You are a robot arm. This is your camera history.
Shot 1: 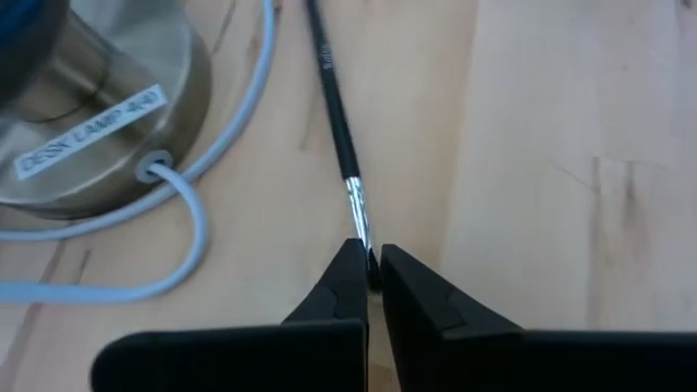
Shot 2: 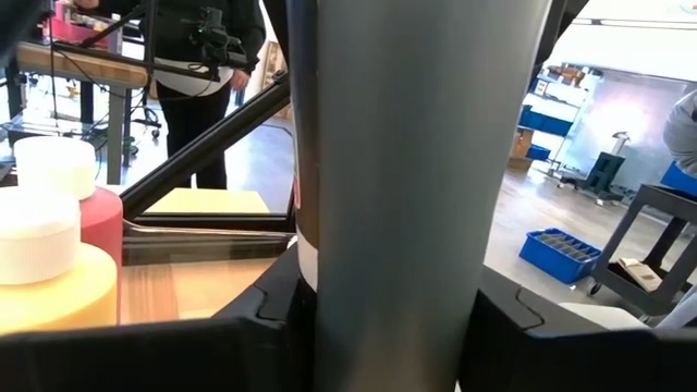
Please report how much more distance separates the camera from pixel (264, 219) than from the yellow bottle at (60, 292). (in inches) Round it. Approx. 13 inches.
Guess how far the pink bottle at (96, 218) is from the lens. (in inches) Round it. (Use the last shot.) Approx. 7 inches.
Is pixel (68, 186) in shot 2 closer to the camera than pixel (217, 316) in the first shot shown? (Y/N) N.
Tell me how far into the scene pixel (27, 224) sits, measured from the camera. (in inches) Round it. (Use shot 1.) Approx. 4 inches.
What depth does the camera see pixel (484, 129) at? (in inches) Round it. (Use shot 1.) Approx. 4 inches.
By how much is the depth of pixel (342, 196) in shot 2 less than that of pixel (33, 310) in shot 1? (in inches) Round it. 1 inch.
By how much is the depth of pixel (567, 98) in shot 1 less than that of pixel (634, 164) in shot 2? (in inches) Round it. 180 inches.
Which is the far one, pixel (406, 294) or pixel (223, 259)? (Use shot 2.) Pixel (223, 259).
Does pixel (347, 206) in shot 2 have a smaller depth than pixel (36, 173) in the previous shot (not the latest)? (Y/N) Y.
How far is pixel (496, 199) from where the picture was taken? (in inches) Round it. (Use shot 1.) Approx. 4 inches.
